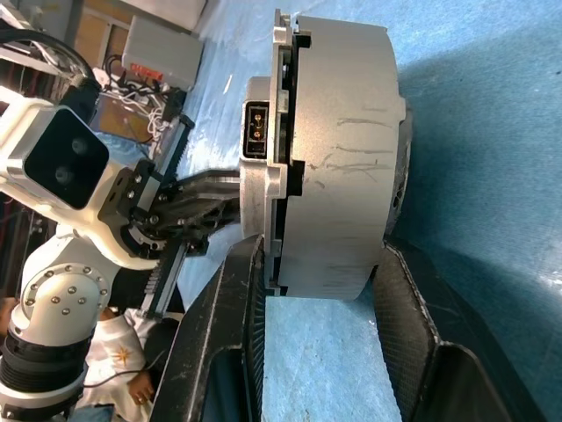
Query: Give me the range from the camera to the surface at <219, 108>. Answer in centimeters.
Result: 43.2 cm
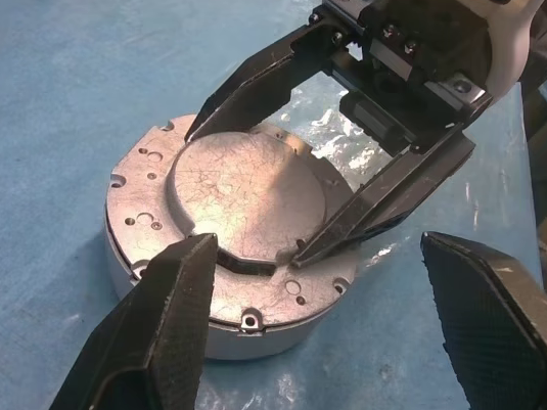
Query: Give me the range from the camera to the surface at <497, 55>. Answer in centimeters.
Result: 14.7 cm
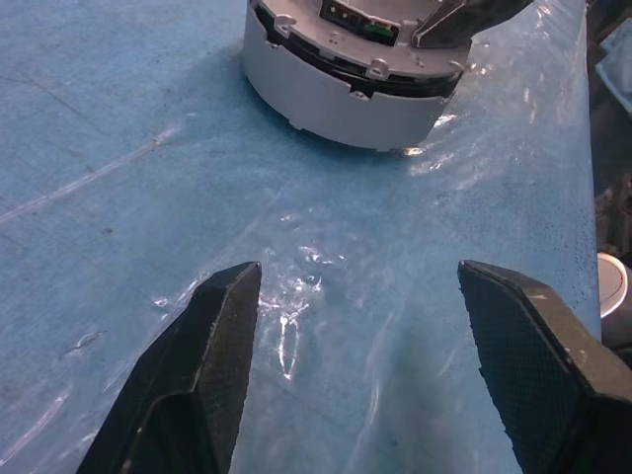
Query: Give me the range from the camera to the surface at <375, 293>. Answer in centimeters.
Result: 13.0 cm
